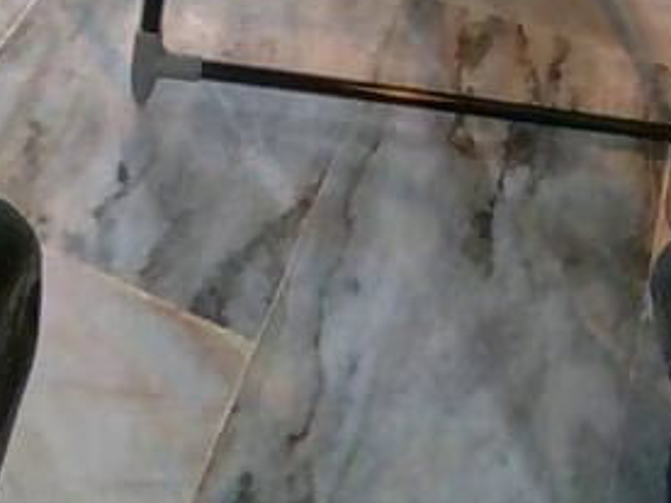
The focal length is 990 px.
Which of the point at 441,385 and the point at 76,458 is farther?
the point at 441,385

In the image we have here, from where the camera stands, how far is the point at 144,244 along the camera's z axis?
0.771 m

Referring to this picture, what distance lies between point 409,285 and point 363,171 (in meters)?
0.111

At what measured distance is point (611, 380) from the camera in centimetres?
83.8

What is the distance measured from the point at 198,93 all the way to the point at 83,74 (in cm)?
9.9

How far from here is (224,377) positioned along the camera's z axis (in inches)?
29.24

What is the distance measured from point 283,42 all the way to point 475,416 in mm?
376

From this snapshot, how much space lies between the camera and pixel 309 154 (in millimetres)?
850

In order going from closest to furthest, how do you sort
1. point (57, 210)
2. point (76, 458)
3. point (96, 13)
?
point (76, 458)
point (57, 210)
point (96, 13)

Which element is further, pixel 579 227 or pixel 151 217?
pixel 579 227

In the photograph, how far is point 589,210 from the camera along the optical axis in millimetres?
909

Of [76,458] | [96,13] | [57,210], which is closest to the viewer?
[76,458]

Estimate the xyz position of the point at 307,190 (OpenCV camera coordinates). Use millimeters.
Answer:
(-25, -51, 834)

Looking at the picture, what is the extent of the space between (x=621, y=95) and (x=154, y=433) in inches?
22.66

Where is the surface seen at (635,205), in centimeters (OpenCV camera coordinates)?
(27.9, -4.3, 92.8)

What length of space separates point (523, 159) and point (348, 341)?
10.32 inches

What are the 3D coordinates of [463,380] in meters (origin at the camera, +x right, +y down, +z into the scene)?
(0.101, 0.103, 0.799)

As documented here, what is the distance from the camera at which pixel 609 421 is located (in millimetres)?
821

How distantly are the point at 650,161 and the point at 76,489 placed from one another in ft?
2.005

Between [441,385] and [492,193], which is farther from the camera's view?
[492,193]

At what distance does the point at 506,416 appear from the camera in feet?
2.609

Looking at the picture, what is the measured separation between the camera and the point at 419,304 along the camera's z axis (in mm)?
817

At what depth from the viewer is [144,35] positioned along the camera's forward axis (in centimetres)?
78.1
